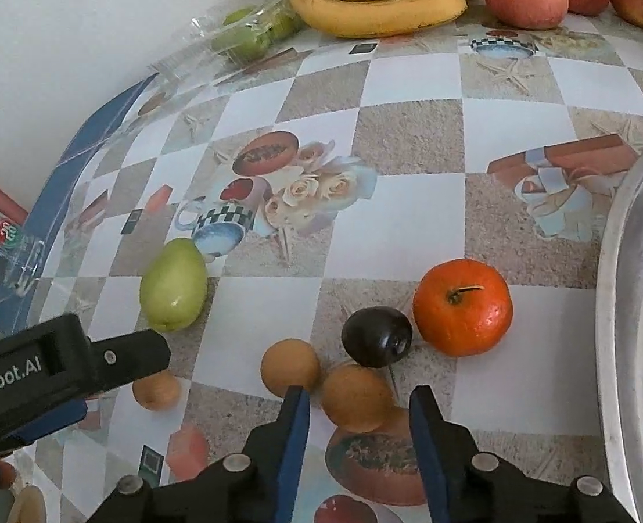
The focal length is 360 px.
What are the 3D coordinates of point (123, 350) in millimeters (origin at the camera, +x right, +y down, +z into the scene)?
(-78, 32, 121)

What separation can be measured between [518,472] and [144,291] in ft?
0.601

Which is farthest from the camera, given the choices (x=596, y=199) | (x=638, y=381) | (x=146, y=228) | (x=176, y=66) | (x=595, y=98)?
(x=176, y=66)

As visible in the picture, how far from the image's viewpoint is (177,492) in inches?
2.58

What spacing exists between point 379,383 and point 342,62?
250 mm

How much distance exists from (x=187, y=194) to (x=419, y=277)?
18.9 centimetres

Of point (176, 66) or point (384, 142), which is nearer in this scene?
point (384, 142)

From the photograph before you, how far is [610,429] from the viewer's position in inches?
2.74

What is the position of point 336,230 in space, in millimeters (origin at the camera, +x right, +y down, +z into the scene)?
(7, -16, 184)

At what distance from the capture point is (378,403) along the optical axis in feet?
0.391

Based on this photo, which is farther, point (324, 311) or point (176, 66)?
point (176, 66)

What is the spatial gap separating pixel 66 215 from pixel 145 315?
0.316 metres

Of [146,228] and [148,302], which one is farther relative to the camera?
[146,228]

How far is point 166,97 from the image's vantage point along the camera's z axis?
0.395 meters

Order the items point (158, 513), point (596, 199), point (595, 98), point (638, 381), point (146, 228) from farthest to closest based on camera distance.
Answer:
point (146, 228) > point (595, 98) > point (596, 199) > point (638, 381) > point (158, 513)

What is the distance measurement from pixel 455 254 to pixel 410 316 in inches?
1.38

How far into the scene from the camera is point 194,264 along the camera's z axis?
0.185 m

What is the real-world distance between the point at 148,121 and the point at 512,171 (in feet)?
1.282

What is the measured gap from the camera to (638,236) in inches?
4.07

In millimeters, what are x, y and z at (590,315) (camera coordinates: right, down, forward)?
(110, 19, 115)

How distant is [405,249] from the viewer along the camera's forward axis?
163mm

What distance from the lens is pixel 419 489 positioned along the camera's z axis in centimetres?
11.1

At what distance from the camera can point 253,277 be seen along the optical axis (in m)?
0.192
